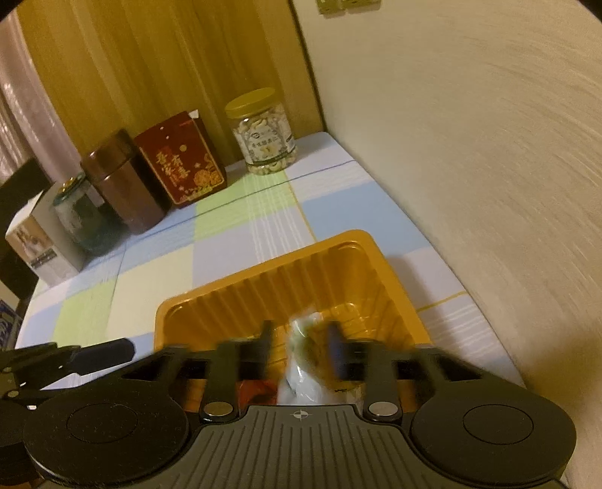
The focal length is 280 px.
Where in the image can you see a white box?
[38,241]

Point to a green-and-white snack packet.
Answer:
(301, 361)

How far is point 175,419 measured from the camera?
0.050 metres

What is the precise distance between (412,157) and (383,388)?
0.267 m

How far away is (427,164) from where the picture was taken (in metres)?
0.245

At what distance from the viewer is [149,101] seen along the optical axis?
16.38 inches

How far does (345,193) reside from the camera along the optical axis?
0.394 meters

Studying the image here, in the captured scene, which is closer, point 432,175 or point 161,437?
point 161,437

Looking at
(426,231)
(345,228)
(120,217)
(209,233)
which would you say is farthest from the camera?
(120,217)

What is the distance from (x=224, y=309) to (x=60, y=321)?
427 mm

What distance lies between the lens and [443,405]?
0.178ft

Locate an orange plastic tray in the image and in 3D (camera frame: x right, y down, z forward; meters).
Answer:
(263, 278), at (-0.031, 0.016, 0.248)

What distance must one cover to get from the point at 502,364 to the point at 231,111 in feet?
1.644

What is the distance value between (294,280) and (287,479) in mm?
216

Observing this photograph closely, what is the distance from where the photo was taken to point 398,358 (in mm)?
82

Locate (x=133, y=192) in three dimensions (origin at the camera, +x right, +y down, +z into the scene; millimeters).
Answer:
(-304, -124, 442)

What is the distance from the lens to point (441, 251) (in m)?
0.282

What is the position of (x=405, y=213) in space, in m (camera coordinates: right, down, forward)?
(0.137, -0.060, 0.342)

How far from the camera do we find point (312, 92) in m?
0.492
